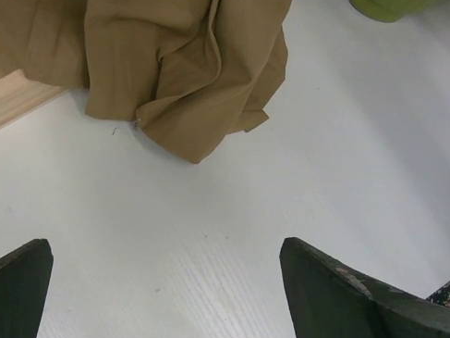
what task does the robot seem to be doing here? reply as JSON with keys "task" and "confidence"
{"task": "probably handling or folding a piece of cloth", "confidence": "low"}
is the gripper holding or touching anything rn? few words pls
nothing visible, jaws look empty
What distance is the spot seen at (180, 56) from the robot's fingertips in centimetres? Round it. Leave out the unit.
29
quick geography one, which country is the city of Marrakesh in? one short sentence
Marrakesh is in Morocco.
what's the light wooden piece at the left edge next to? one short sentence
It's next to the brown fabric on the white surface.
